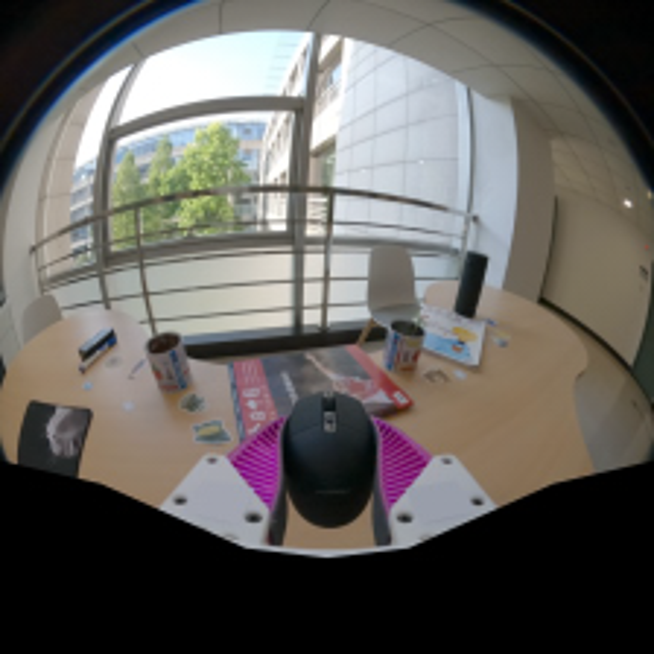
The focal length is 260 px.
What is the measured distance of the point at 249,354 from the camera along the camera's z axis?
180.4cm

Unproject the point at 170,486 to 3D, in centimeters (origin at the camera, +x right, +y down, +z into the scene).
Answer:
(-19.9, 20.4, 22.7)

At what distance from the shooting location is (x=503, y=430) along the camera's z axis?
33.5 cm

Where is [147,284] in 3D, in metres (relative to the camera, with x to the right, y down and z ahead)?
(-1.255, -0.289, 1.439)

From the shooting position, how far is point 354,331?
6.474 ft

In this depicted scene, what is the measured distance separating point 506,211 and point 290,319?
6.660 feet

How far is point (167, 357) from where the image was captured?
353 mm

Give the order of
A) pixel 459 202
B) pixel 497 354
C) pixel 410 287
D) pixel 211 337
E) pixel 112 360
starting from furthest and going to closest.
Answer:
pixel 459 202, pixel 211 337, pixel 410 287, pixel 497 354, pixel 112 360

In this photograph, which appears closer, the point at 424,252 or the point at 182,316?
the point at 182,316

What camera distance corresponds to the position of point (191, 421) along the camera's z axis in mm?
333

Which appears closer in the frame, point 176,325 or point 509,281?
point 176,325

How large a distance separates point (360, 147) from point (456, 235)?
1.164 m

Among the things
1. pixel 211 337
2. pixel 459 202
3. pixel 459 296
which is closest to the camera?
pixel 459 296

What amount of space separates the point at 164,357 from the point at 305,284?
1527 mm

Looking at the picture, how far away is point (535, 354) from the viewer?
0.559 m

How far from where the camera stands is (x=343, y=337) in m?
1.972

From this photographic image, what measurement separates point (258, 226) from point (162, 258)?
2.342 feet

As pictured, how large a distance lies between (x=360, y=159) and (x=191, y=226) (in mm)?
1426

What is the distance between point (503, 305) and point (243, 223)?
1567 millimetres

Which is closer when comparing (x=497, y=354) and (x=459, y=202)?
(x=497, y=354)

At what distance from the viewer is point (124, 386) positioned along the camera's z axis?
36.4cm

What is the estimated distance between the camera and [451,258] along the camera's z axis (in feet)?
7.098

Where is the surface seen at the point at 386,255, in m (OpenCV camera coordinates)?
(0.350, -0.417, 1.442)
